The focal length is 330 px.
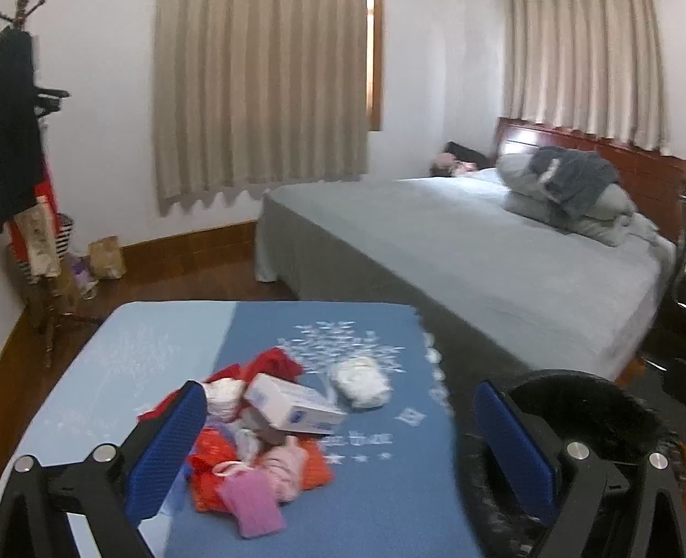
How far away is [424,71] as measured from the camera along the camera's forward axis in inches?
98.45

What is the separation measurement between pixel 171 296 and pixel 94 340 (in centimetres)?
129.9

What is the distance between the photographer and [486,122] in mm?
2606

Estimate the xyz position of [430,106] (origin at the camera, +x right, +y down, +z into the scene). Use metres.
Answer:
(0.806, -1.580, 2.683)

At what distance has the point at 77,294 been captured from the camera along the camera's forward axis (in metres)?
1.49

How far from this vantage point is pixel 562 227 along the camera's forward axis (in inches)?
51.77

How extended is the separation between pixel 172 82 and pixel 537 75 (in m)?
2.67

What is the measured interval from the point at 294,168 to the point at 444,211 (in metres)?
1.22

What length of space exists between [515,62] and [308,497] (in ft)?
10.13

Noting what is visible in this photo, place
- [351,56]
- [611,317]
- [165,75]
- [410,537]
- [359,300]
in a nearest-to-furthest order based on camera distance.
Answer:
[410,537]
[611,317]
[359,300]
[165,75]
[351,56]

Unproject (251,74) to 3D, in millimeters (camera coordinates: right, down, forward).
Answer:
(-590, -1330, 1807)

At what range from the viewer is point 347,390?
0.38 meters

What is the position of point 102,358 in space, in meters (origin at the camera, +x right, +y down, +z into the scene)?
(-0.394, 0.128, 0.429)

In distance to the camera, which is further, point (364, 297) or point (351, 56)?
point (351, 56)

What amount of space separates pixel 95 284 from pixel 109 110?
3.637 feet

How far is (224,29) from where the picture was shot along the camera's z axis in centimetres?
157.4

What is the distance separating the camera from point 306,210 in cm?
143.6

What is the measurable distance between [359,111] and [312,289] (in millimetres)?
1558

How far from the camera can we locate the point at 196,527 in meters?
0.23

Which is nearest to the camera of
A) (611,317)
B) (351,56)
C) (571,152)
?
(611,317)

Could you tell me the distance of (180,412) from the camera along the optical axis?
0.09 meters

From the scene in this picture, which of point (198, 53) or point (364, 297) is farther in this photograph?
point (198, 53)

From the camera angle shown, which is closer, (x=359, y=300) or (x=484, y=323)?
(x=484, y=323)
